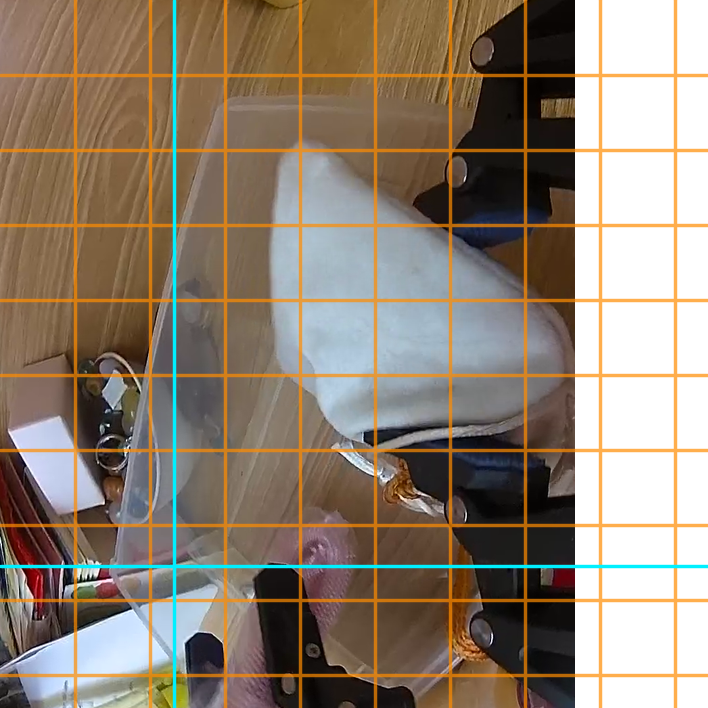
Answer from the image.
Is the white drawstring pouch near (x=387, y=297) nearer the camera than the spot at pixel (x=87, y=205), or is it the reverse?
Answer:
white drawstring pouch near (x=387, y=297)
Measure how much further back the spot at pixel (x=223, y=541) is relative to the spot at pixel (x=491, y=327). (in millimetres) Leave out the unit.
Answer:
169
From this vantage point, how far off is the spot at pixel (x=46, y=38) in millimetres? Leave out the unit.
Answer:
154
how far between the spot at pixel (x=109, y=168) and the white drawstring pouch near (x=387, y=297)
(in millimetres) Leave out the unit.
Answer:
208
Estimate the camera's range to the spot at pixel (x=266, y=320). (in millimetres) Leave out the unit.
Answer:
214
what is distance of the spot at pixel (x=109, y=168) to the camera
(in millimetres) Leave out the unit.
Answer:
222
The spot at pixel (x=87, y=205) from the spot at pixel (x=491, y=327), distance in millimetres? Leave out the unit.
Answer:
233
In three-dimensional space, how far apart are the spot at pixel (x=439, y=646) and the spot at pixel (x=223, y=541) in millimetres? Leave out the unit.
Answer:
151
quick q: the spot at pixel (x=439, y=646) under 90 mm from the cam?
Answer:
no
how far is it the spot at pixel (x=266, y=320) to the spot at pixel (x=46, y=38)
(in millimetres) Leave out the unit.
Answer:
209
